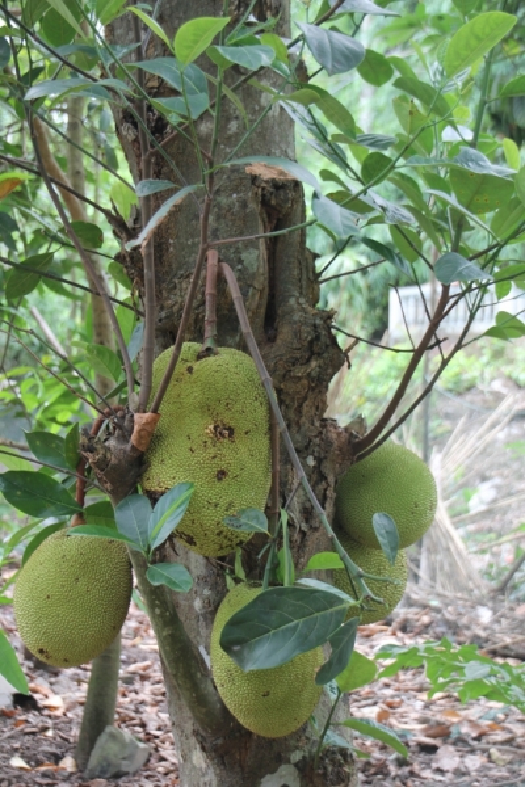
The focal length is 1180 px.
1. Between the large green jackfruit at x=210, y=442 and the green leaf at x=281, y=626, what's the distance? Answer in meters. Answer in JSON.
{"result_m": 0.42}
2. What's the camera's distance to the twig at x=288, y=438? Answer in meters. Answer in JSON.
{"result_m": 1.97}
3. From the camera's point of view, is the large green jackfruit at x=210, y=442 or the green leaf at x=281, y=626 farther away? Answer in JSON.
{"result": "large green jackfruit"}
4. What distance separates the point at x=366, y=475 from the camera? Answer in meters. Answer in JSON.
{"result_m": 2.57}
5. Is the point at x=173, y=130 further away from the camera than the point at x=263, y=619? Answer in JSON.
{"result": true}
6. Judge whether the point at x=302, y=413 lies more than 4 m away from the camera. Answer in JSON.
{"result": false}
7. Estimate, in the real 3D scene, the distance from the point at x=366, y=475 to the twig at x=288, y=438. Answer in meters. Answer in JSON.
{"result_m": 0.63}
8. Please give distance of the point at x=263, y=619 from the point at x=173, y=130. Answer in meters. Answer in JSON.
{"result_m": 1.12}
